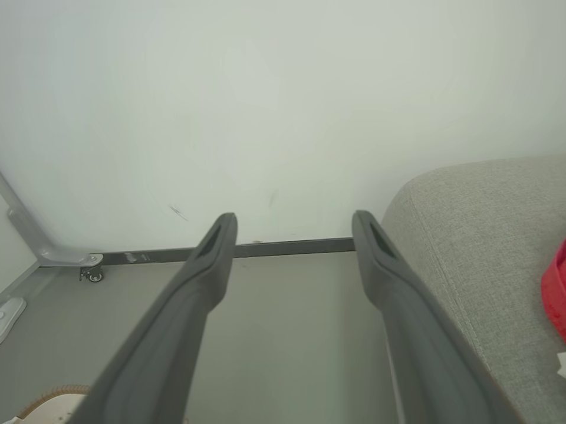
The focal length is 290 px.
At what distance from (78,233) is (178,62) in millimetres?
596

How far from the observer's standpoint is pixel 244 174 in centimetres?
67.0

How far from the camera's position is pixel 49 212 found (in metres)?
0.789

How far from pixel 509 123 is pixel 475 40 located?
0.582 feet

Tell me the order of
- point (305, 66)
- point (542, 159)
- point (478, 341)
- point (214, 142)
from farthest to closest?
point (214, 142) > point (305, 66) > point (542, 159) > point (478, 341)

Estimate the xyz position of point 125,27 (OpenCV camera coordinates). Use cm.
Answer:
(-28.4, -33.3, 50.8)

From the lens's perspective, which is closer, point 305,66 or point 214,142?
point 305,66

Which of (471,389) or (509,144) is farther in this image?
(509,144)

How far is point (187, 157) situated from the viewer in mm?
655

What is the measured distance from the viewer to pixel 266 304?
684mm

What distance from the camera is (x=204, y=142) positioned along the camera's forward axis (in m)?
0.629

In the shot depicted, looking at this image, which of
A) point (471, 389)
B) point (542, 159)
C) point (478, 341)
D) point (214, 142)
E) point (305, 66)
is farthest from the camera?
point (214, 142)

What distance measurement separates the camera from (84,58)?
0.545 m

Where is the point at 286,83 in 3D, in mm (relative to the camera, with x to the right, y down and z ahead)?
(6, -241, 543)

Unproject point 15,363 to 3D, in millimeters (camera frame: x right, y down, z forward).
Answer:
(-621, 353, 639)

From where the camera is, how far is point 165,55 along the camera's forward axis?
0.531 m

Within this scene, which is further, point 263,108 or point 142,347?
point 263,108

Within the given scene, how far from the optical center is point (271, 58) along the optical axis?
20.41 inches

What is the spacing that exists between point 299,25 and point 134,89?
0.345 meters

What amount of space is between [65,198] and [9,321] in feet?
1.149

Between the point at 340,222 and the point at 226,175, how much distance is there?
0.301 meters

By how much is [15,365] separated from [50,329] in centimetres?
10.0

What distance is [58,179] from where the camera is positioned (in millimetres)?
722
